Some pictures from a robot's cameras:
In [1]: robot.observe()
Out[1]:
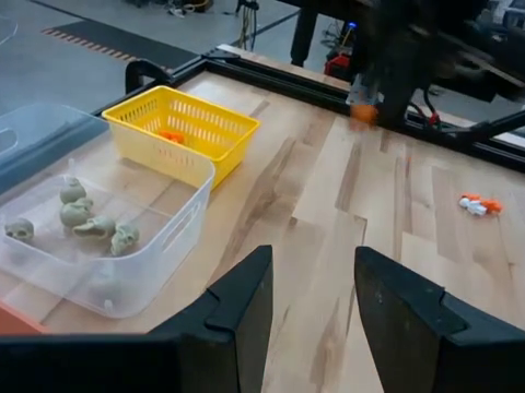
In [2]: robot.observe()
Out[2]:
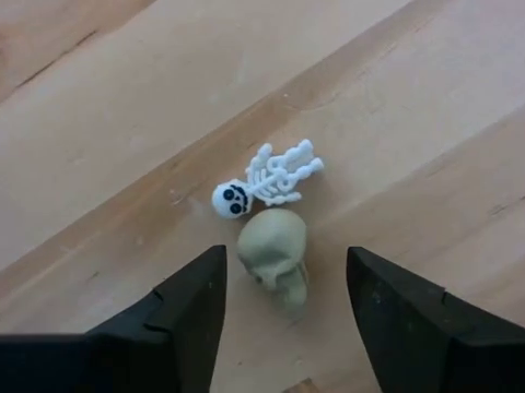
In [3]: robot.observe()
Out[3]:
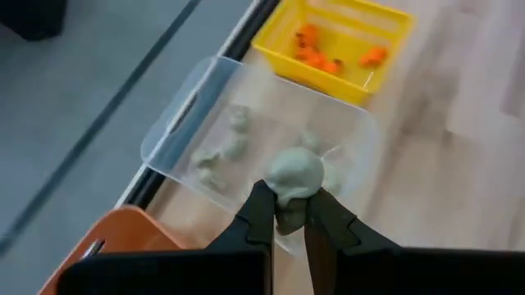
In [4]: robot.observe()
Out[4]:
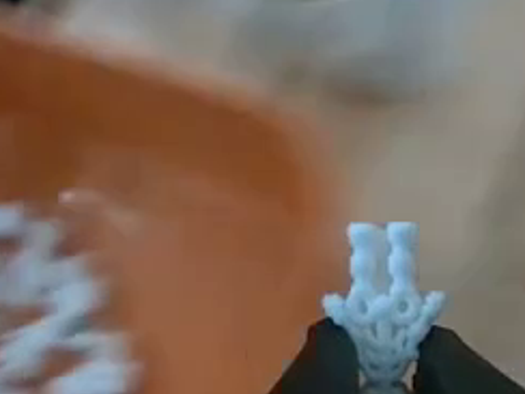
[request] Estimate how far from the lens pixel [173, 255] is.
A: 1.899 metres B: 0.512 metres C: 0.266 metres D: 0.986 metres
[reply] C
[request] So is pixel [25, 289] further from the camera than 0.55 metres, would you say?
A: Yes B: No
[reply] B
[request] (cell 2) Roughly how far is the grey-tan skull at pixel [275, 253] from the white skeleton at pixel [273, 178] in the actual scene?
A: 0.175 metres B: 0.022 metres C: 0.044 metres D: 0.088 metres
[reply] B
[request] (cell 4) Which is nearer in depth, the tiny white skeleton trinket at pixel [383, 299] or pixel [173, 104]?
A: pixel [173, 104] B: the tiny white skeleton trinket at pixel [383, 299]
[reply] B
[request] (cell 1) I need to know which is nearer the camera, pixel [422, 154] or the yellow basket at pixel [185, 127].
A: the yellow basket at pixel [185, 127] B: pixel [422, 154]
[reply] A
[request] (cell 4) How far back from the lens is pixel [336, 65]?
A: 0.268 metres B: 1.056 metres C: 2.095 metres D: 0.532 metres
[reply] A
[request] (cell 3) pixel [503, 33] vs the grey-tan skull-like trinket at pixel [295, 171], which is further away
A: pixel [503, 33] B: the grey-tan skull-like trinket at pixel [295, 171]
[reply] A
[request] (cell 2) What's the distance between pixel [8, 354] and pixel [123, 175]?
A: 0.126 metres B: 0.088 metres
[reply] B
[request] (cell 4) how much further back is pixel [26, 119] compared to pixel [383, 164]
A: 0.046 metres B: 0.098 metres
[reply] A
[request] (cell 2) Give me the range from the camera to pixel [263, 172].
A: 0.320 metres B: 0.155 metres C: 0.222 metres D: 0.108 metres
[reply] D
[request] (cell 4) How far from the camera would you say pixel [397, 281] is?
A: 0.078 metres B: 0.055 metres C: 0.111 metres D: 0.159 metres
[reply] C
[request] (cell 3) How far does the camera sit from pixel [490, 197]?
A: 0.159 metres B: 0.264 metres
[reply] B
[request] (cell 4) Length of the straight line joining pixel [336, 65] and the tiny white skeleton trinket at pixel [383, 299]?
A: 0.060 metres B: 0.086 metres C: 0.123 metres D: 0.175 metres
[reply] D
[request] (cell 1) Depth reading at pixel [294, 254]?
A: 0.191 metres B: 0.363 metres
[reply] B
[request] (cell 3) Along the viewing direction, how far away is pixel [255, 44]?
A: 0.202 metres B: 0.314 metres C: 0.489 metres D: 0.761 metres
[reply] B
